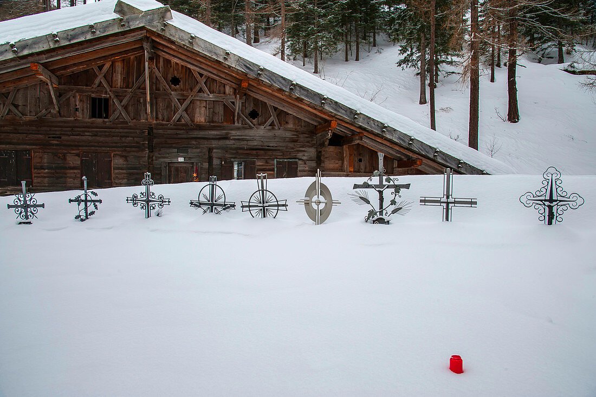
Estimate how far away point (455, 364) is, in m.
2.44
